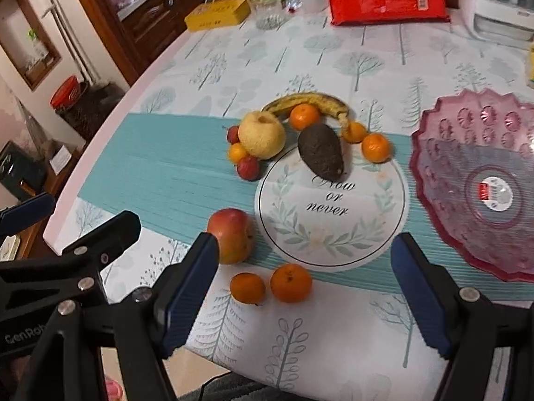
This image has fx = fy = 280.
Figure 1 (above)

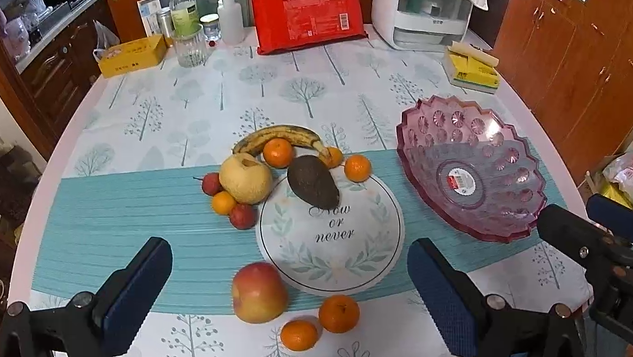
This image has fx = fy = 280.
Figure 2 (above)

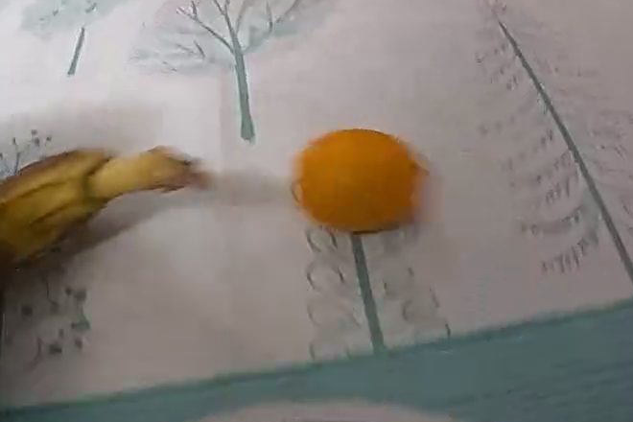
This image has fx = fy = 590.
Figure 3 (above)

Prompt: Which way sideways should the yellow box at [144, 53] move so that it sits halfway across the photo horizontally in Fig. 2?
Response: right

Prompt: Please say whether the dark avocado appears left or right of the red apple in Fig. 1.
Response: right

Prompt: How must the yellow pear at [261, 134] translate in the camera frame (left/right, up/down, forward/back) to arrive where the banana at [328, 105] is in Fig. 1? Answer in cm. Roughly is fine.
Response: 9 right; 5 up; 5 forward

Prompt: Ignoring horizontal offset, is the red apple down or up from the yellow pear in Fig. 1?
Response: down

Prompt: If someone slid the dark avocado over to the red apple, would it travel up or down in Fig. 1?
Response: down

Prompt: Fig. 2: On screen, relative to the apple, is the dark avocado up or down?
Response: up

